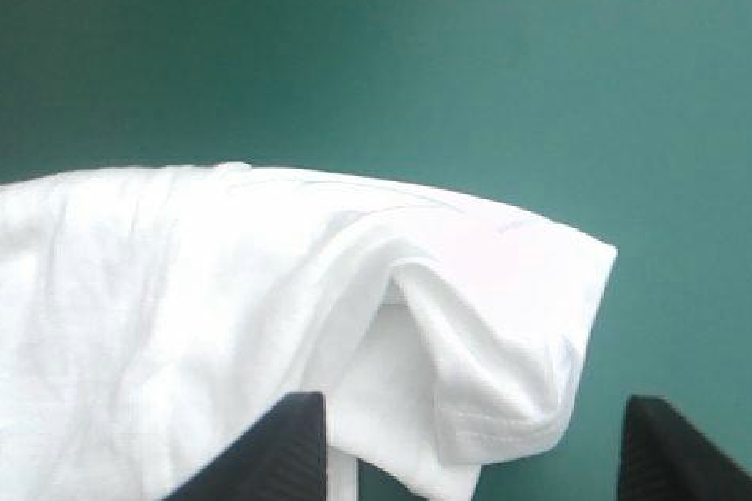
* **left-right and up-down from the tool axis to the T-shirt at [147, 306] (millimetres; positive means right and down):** [-97, 26]
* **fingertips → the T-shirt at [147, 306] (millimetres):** 148
